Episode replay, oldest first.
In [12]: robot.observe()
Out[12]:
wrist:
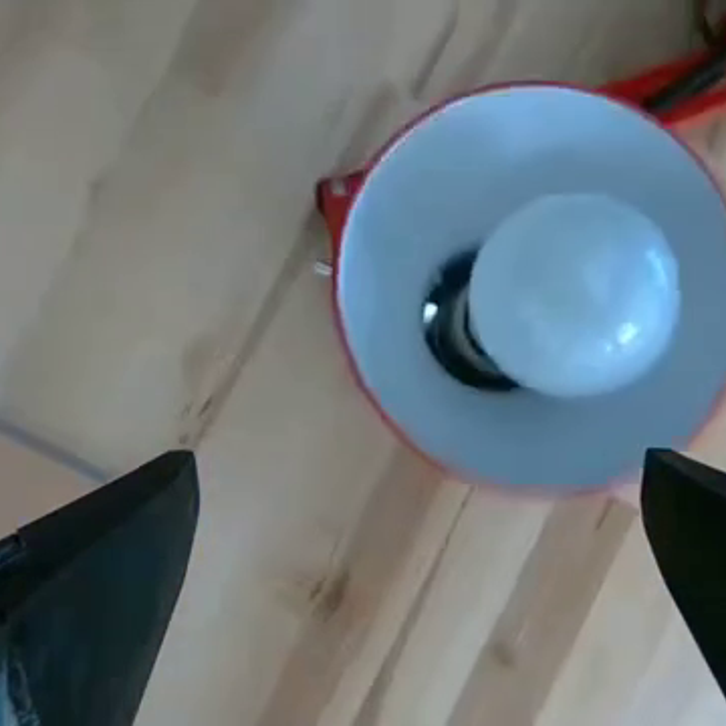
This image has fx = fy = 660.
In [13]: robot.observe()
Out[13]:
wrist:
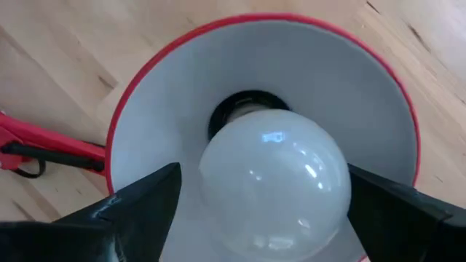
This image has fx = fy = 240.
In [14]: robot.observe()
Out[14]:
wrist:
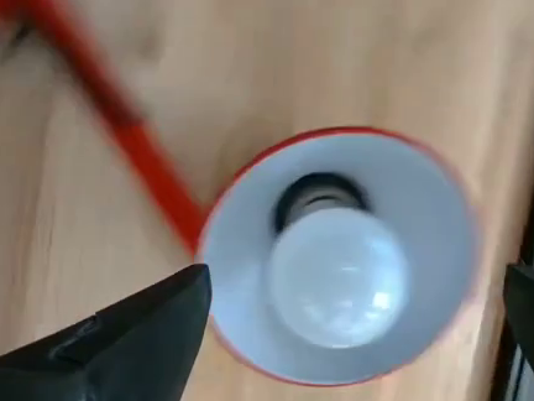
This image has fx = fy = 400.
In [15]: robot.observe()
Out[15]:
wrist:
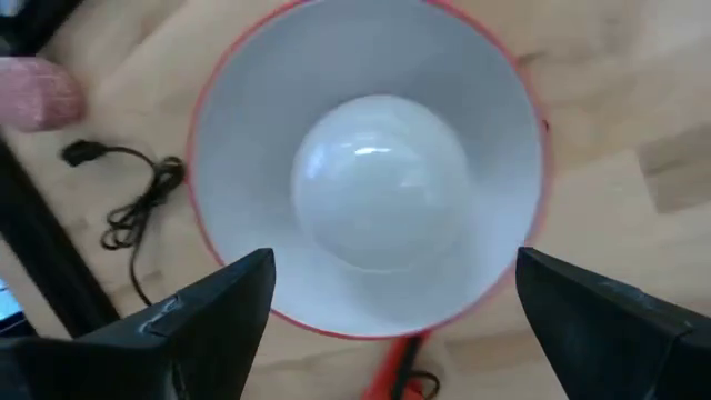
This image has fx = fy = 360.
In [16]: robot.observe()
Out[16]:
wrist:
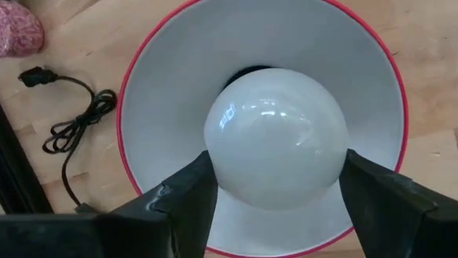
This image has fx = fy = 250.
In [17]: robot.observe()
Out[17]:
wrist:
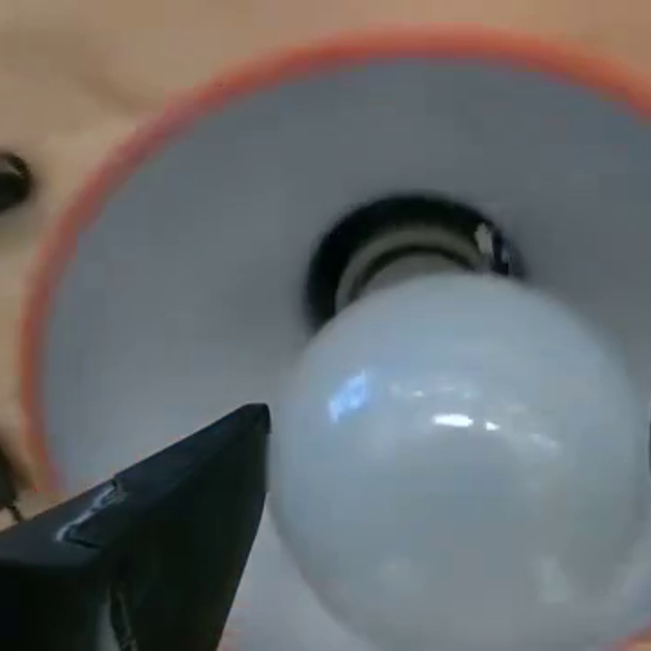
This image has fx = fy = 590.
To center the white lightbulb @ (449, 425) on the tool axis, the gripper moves 0.3 cm to the left and 0.6 cm up.
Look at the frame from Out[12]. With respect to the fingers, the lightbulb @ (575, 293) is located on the right.
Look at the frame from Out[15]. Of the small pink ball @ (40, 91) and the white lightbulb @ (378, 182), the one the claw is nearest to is the white lightbulb.
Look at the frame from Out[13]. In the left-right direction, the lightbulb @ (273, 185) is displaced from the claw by 0.3 cm to the right.
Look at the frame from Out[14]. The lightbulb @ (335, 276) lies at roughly 15.5 cm from the camera.
